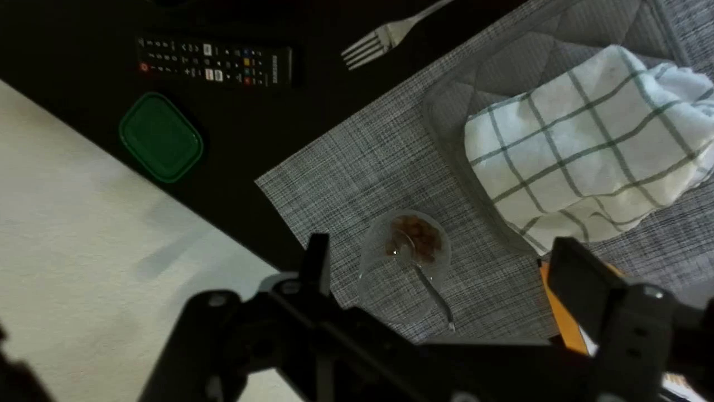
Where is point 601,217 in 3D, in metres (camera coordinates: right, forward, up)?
(0.201, 0.341, -0.012)

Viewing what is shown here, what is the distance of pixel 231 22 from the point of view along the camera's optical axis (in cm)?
40.9

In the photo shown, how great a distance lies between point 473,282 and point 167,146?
0.390 m

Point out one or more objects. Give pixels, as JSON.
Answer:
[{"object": "spoon", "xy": [425, 280]}]

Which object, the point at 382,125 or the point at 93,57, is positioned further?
the point at 93,57

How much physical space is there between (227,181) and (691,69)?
457 mm

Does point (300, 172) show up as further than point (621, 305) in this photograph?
Yes

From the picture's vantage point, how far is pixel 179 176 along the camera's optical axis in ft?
1.620

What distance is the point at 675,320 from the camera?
10.6cm

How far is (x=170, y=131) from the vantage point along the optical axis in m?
0.473

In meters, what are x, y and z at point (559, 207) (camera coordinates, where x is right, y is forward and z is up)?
(0.164, 0.335, -0.004)

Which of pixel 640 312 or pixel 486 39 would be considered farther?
pixel 486 39

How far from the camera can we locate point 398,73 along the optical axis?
392mm

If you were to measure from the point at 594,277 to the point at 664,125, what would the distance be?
0.211m

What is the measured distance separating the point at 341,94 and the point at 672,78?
27.6cm

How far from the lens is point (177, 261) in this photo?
44.9 centimetres

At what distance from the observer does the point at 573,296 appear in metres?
0.141

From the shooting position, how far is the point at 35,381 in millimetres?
284
